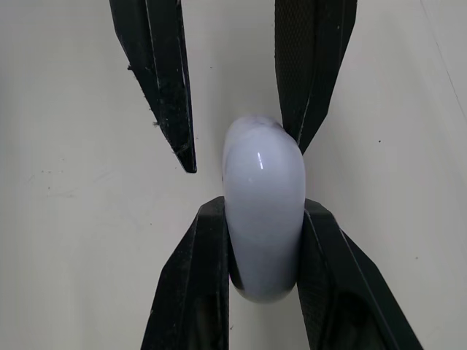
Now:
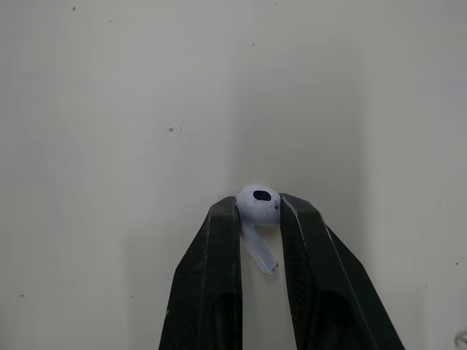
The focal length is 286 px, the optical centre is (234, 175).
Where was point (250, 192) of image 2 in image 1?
moved
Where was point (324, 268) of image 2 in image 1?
on the gripper
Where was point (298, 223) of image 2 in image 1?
on the gripper
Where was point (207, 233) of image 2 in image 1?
on the gripper
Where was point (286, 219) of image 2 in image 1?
on the gripper
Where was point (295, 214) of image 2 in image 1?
on the gripper
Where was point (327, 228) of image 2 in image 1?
on the gripper
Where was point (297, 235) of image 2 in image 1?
on the gripper
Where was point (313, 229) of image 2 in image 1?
on the gripper
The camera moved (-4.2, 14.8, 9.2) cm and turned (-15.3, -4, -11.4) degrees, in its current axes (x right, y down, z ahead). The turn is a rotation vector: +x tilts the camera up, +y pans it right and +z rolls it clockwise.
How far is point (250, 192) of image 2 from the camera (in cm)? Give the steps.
In image 1: it moved, so can't triangulate
Depth by eye ≈ 9.5 cm
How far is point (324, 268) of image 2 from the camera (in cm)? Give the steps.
In image 1: it moves with the camera, so can't triangulate
Depth by eye ≈ 6.3 cm
